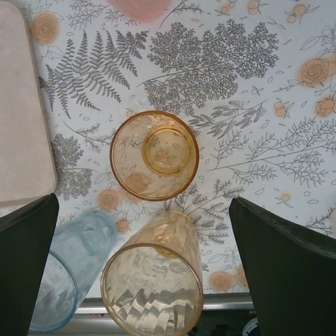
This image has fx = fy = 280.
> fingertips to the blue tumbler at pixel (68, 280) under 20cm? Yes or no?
Yes.
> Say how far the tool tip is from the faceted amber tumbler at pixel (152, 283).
5.3in.
